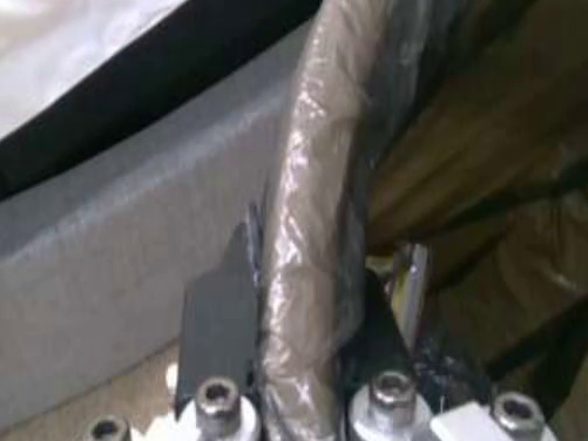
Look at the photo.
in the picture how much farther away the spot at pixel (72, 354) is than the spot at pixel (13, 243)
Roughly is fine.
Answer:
Relative to the spot at pixel (13, 243), the spot at pixel (72, 354) is further back by 7 cm.
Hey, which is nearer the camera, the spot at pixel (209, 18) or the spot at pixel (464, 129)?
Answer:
The spot at pixel (209, 18) and the spot at pixel (464, 129) differ in depth, and the closer of them is the spot at pixel (464, 129).
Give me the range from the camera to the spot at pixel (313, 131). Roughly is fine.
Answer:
Looking through the camera, the spot at pixel (313, 131) is about 11 cm away.
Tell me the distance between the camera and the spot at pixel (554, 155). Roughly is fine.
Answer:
The distance from the camera to the spot at pixel (554, 155) is 21 cm.
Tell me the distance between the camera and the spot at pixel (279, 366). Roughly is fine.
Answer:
The spot at pixel (279, 366) appears at a camera distance of 10 cm.
